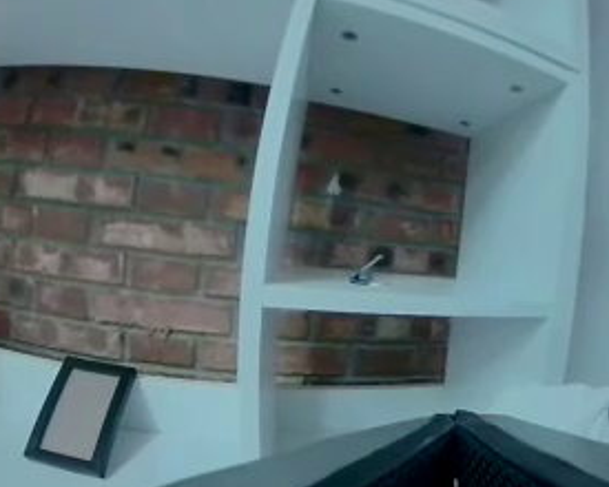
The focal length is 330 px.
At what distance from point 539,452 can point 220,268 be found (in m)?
0.506

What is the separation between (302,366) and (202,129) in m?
0.397

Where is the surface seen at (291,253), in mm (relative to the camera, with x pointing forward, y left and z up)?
(537, 21, -15)

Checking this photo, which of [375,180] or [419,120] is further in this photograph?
[375,180]

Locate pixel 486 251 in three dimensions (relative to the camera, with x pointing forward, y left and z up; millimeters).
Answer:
(384, -228, -10)

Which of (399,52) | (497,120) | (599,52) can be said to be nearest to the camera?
(399,52)

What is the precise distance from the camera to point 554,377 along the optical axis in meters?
0.245

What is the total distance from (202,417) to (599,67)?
100.0 centimetres

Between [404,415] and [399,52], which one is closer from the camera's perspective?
[399,52]

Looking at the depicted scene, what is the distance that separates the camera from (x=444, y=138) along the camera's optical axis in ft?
1.742

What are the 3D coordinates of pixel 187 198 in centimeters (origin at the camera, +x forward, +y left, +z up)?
(53.4, 17.9, 6.7)

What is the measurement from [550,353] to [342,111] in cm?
46.1

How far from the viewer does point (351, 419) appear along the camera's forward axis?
465 mm

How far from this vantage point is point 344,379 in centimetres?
54.0

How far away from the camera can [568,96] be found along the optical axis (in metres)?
0.243

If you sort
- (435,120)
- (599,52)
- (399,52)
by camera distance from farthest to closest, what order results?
(599,52)
(435,120)
(399,52)

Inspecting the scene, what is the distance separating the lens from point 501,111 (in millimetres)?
345

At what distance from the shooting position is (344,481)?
0.066 metres

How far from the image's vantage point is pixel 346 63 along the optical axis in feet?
1.106

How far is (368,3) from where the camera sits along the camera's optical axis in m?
0.238

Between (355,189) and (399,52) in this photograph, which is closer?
(399,52)

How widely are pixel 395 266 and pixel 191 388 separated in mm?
353

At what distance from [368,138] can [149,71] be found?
37.1 centimetres
